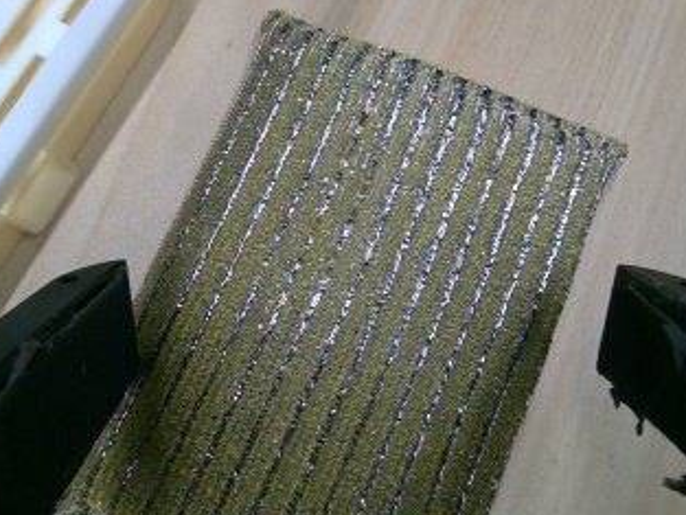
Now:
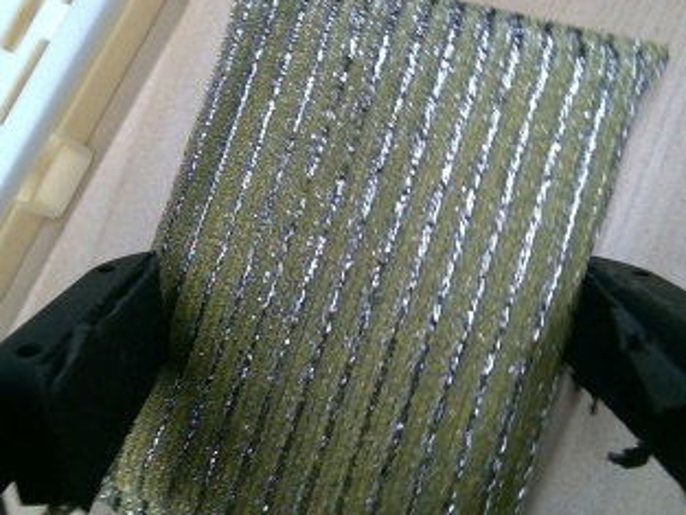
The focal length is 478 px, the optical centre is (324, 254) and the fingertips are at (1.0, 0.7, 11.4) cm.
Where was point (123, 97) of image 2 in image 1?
[112, 117]
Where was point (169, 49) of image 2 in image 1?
[161, 75]
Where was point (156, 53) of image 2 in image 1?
[148, 78]
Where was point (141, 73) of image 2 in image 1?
[131, 95]
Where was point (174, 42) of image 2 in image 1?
[165, 69]
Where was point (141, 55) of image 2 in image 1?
[133, 79]
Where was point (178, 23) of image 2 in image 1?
[171, 51]
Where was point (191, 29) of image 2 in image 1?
[184, 58]
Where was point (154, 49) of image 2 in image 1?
[145, 73]
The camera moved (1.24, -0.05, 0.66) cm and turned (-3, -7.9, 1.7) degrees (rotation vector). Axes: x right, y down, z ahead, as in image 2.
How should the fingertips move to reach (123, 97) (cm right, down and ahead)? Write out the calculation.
In image 1: (112, 117)
Lens distortion: small
Corrected for the turn = (112, 117) rotated by (3, 7.9, -1.7) degrees = (180, 102)
Disparity in x = 180 - 123 = 57 px
Pixels from centre = 180 - 324 = -144 px
Depth = (focal length * move right - pixels from centre * move ahead) / disparity = (478 * 1.24 - (-144) * 0.66) / 57 = (592.72 - (-95.04)) / 57 = 687.76 / 57 = 12.1 cm
Right of the camera = (x - centre x) * depth / focal length = (123 - 324) * 12.1 / 478 = -5.1 cm
Down from the camera = (y - centre y) * depth / focal length = (97 - 254) * 12.1 / 478 = -4.0 cm
Offset = (right, down, depth) - fingertips = (-5.1, -4.0, 12.1) - (1.0, 0.7, 11.4) = (-6.1, -4.7, 0.7) cm
Would the fingertips close on that exact spot? no
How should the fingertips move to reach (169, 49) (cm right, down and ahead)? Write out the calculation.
In image 1: (161, 75)
Lens distortion: small
Corrected for the turn = (161, 75) rotated by (3, 7.9, -1.7) degrees = (224, 57)
Disparity in x = 224 - 169 = 55 px
Pixels from centre = 224 - 324 = -100 px
Depth = (focal length * move right - pixels from centre * move ahead) / disparity = (478 * 1.24 - (-100) * 0.66) / 55 = (592.72 - (-66)) / 55 = 658.72 / 55 = 12.0 cm
Right of the camera = (x - centre x) * depth / focal length = (169 - 324) * 12.0 / 478 = -3.9 cm
Down from the camera = (y - centre y) * depth / focal length = (49 - 254) * 12.0 / 478 = -5.1 cm
Offset = (right, down, depth) - fingertips = (-3.9, -5.1, 12.0) - (1.0, 0.7, 11.4) = (-4.9, -5.8, 0.6) cm
Would the fingertips close on that exact spot? no
